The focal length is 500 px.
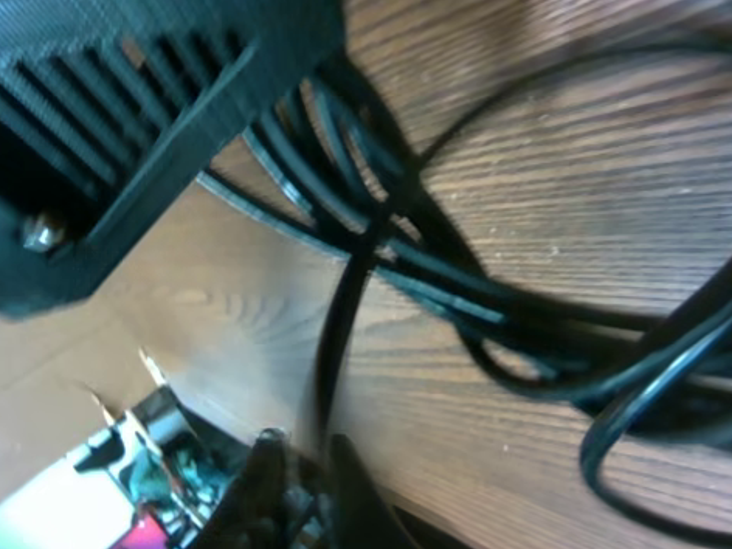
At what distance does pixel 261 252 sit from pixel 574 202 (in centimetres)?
20.5

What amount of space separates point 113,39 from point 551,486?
0.836 feet

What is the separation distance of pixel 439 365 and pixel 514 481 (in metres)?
0.07

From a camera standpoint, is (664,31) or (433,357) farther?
(433,357)

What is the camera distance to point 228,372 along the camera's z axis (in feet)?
1.75

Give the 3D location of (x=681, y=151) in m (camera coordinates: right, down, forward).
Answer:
(0.077, -0.030, 0.131)

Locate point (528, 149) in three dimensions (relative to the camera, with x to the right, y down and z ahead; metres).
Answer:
(0.048, -0.038, 0.157)

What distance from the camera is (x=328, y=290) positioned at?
0.29 m

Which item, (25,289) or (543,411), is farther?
(543,411)

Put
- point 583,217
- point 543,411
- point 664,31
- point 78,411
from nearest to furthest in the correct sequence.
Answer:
point 664,31 < point 583,217 < point 543,411 < point 78,411

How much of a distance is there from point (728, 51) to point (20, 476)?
2.926ft

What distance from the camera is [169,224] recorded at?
15.90 inches

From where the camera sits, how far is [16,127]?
0.241 feet

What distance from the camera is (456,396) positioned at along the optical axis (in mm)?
259

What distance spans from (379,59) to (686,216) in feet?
0.34

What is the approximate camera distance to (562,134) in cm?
14.7

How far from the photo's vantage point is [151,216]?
0.299ft

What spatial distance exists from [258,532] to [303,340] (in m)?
0.29

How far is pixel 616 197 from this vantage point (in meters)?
0.15

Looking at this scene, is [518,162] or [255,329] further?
[255,329]

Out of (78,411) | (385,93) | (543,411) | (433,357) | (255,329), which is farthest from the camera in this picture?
(78,411)

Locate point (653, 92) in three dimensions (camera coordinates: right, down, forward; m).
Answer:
(0.069, -0.044, 0.127)

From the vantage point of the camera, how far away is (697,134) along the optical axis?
0.13 m
